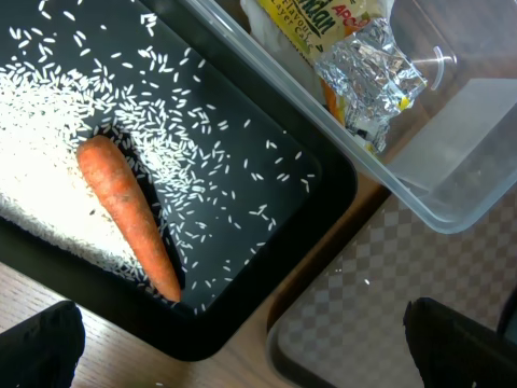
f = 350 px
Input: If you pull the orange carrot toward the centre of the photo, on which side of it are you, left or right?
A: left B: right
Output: B
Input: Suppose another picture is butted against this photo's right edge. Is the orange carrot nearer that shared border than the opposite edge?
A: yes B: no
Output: B
